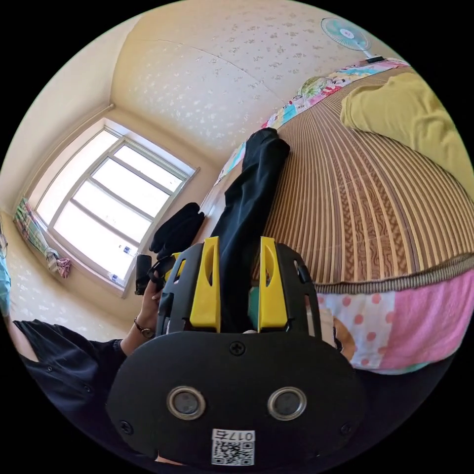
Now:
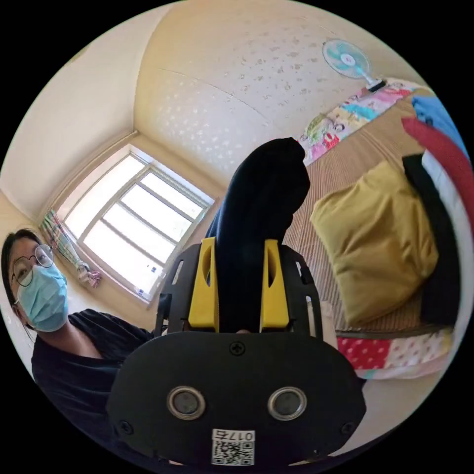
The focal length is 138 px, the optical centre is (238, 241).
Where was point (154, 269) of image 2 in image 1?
[127, 249]
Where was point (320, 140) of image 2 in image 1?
[318, 93]
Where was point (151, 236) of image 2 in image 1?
[125, 213]
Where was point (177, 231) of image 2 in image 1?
[154, 206]
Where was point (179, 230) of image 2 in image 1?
[156, 204]
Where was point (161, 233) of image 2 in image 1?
[135, 209]
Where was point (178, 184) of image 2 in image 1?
[155, 156]
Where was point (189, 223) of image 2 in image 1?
[167, 196]
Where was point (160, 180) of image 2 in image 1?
[135, 153]
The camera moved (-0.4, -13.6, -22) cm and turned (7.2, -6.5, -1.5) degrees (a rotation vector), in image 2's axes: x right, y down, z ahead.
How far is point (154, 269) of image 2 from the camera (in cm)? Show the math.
In image 1: (127, 249)
Lens distortion: too large to triangulate
Estimated depth ≈ 170.3 cm
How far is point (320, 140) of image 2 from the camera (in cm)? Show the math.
In image 1: (318, 93)
Lens distortion: too large to triangulate
Estimated depth ≈ 73.3 cm
